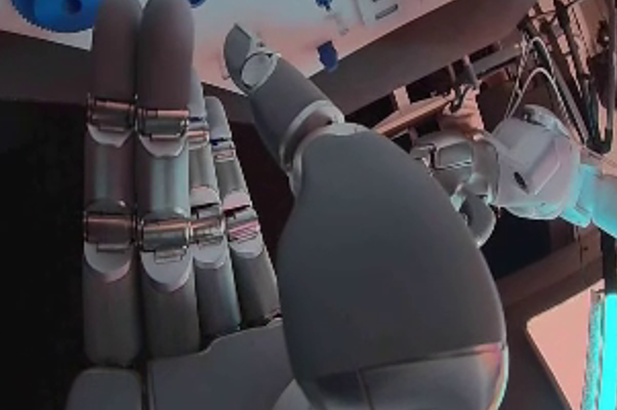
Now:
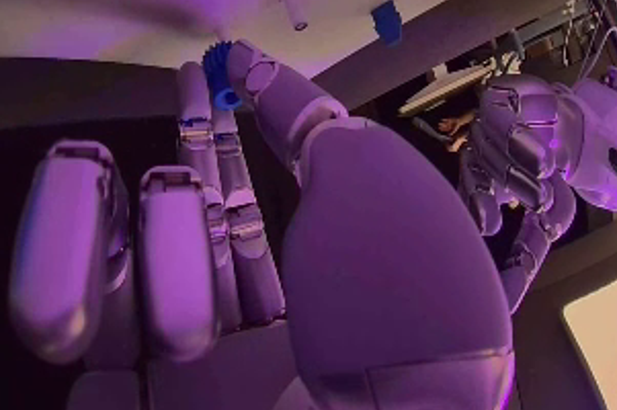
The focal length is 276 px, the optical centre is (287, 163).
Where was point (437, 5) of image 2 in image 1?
[369, 43]
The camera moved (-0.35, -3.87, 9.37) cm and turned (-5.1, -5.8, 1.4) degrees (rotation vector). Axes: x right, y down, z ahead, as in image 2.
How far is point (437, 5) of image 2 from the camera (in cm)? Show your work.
In image 1: (369, 43)
Lens distortion: too large to triangulate
Estimated depth ≈ 21.8 cm
